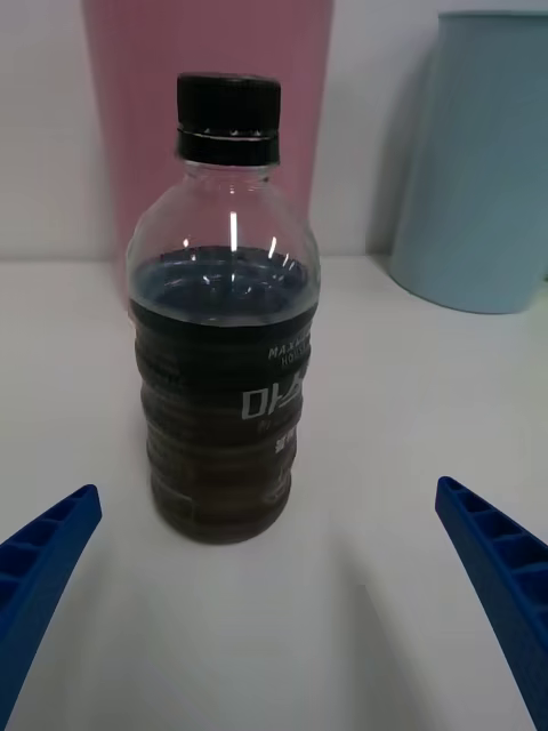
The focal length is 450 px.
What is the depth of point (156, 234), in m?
0.138
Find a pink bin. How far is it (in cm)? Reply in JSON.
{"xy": [139, 91], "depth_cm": 24.8}
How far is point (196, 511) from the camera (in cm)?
19.1
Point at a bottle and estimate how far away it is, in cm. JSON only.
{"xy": [223, 330], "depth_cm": 13.7}
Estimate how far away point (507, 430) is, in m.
0.281
